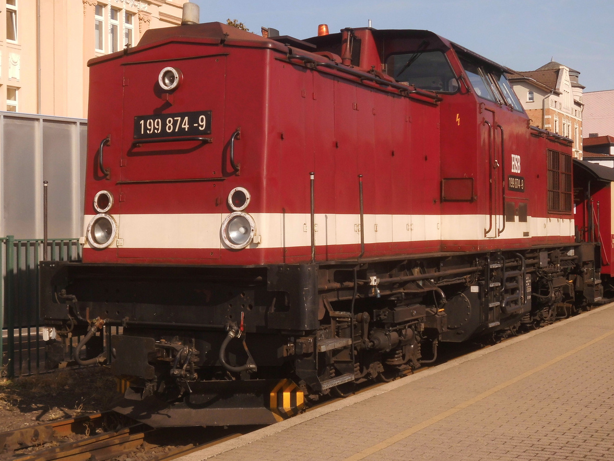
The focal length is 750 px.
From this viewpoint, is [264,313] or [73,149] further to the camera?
[73,149]

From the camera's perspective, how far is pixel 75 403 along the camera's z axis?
8027 millimetres

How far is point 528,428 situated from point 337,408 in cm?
166

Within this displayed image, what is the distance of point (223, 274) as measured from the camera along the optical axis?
20.4 feet

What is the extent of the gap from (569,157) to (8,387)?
34.4 ft

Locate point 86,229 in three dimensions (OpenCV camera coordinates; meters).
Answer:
(-2.11, -0.01, 7.09)

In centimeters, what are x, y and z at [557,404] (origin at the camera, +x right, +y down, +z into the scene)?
(229, 160, 694)

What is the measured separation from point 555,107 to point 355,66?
51957 mm

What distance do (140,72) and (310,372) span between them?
126 inches

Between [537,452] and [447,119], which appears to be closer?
[537,452]

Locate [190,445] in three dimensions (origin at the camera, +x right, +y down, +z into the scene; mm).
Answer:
(-1039, 1912, 6657)

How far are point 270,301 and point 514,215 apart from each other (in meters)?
5.73

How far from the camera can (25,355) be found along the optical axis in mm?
10404

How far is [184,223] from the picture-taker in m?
6.59

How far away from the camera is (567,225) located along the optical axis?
13.8 metres

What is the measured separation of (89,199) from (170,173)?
99 cm

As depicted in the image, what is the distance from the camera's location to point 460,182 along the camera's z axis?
932 centimetres

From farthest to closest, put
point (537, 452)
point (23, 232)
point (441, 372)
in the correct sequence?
1. point (23, 232)
2. point (441, 372)
3. point (537, 452)

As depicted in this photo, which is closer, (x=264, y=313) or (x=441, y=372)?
(x=264, y=313)

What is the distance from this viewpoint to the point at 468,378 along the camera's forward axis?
8.11 m

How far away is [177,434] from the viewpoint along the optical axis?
23.4 feet

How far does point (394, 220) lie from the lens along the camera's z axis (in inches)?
327

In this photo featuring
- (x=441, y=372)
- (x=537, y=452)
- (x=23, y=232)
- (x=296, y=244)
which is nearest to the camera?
(x=537, y=452)
